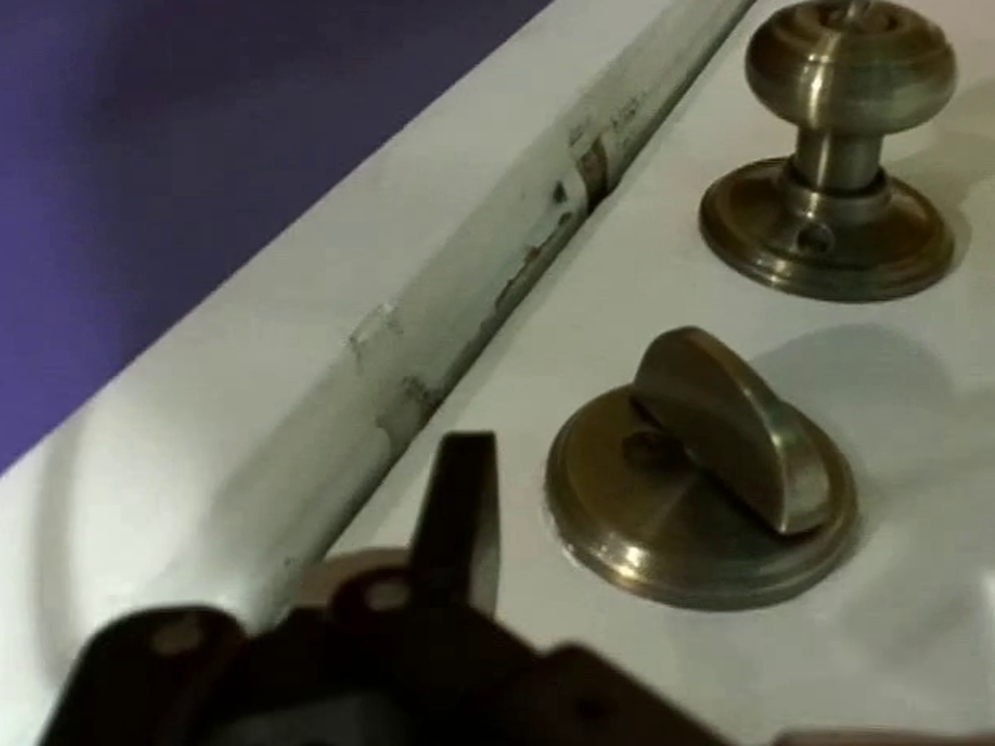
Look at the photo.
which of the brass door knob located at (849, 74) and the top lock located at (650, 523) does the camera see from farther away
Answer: brass door knob
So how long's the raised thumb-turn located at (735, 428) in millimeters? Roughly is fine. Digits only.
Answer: 49
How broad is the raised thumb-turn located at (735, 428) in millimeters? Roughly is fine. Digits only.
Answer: 20
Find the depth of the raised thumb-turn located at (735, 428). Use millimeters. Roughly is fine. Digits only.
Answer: 220
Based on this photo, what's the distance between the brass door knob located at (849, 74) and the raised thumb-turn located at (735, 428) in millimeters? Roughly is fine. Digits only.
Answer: 106
